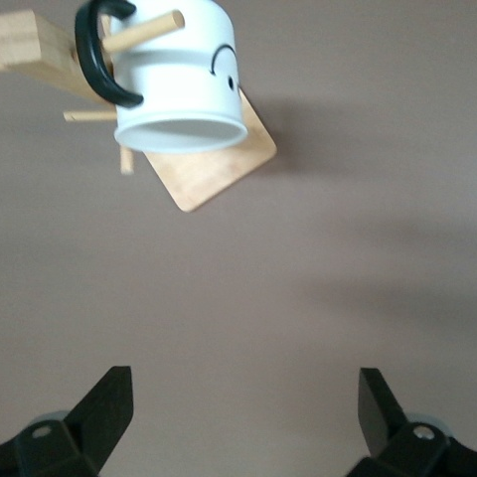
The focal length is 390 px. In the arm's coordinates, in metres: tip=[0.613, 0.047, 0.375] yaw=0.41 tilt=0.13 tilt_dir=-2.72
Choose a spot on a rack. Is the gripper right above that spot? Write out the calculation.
Rack: pixel (209, 169)
Where the gripper would land: (297, 262)
Gap right in the image ≈ -0.119 m
Gap up in the image ≈ 0.131 m
Image right, in the arm's axes = (cos(yaw), sin(yaw)) = (cos(0.41), sin(0.41)) = (0.917, 0.399)
Image up, in the arm's axes = (-sin(yaw), cos(yaw)) = (-0.399, 0.917)
Move = gap right × image right + gap up × image up = -0.119 × (0.917, 0.399) + 0.131 × (-0.399, 0.917) = (-0.161, 0.073) m
New position = tip + move = (0.613, 0.047) + (-0.161, 0.073) = (0.452, 0.120) m
Length of the move = √((-0.161)² + 0.073²) = 0.177 m
Lined up (within 0.02 m)? 0.177 ≥ 0.02, so no
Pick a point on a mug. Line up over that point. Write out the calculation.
Mug: pixel (180, 80)
Where the gripper would land: (297, 262)
Gap right in the image ≈ -0.054 m
Gap up in the image ≈ 0.157 m
Image right, in the arm's axes = (cos(yaw), sin(yaw)) = (cos(0.41), sin(0.41)) = (0.917, 0.399)
Image up, in the arm's axes = (-sin(yaw), cos(yaw)) = (-0.399, 0.917)
Move = gap right × image right + gap up × image up = -0.054 × (0.917, 0.399) + 0.157 × (-0.399, 0.917) = (-0.112, 0.122) m
New position = tip + move = (0.613, 0.047) + (-0.112, 0.122) = (0.501, 0.169) m
Length of the move = √((-0.112)² + 0.122²) = 0.166 m
Lined up before the move (within 0.02 m)? 0.166 ≥ 0.02, so no
